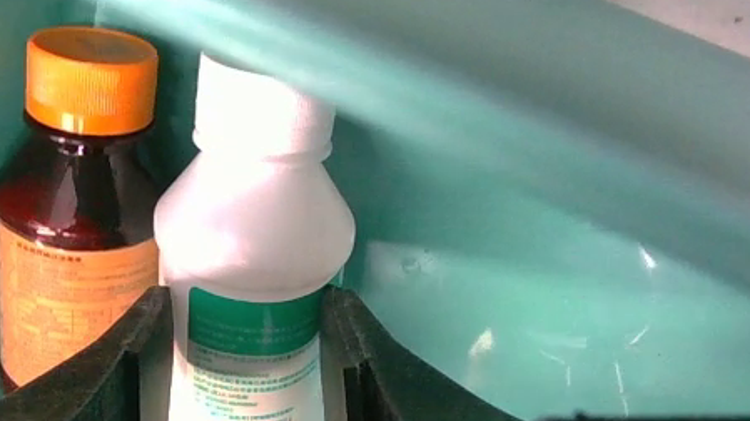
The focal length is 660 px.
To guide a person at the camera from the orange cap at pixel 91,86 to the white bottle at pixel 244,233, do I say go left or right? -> right
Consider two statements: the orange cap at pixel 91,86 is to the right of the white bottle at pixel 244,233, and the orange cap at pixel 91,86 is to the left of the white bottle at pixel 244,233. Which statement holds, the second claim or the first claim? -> the second claim
